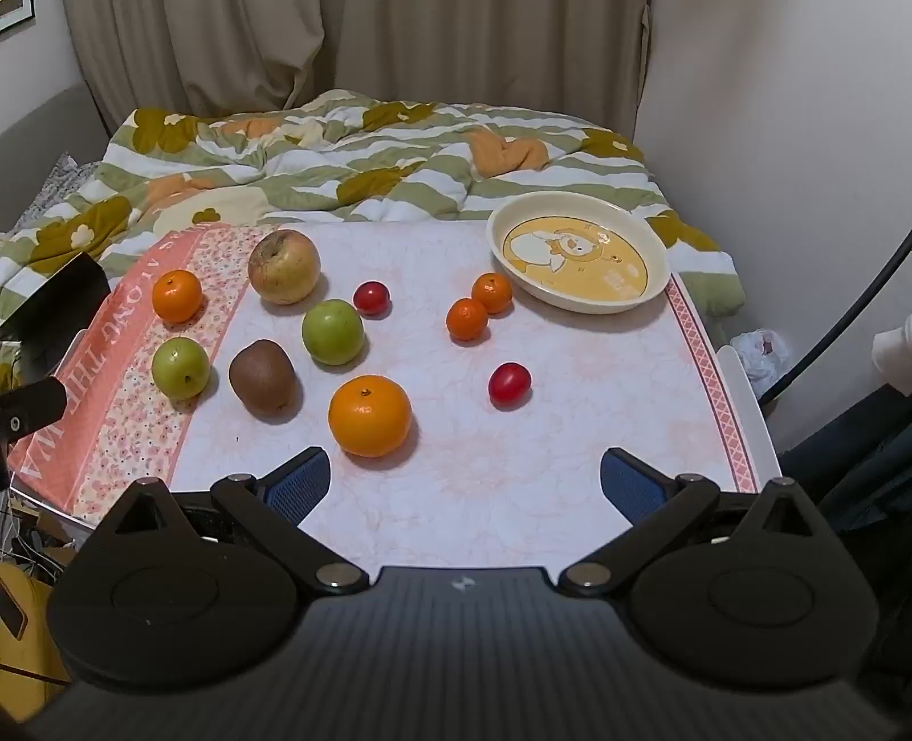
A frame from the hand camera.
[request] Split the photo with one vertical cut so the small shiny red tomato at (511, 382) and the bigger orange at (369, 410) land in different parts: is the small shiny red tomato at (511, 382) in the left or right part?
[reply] Right.
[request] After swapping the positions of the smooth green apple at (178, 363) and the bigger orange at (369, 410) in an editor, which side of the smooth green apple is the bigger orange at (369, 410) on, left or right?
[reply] Left.
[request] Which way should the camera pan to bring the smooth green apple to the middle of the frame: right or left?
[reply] Left.
